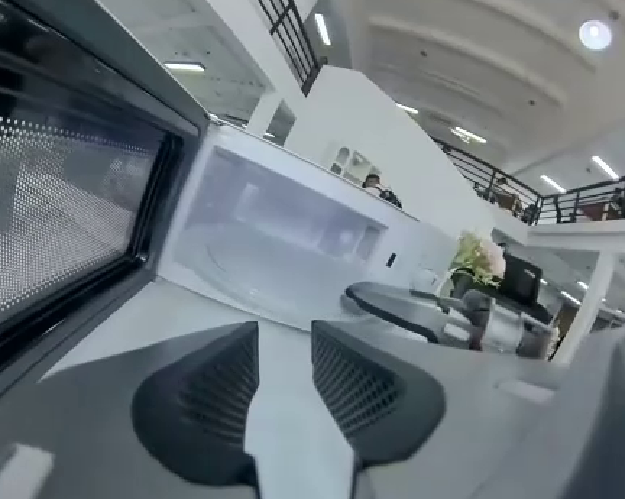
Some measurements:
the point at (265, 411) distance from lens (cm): 21
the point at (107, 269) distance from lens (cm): 17
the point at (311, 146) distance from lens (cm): 336
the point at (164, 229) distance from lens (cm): 24
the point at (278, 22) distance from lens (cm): 207
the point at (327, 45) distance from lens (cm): 331
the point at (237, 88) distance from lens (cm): 315
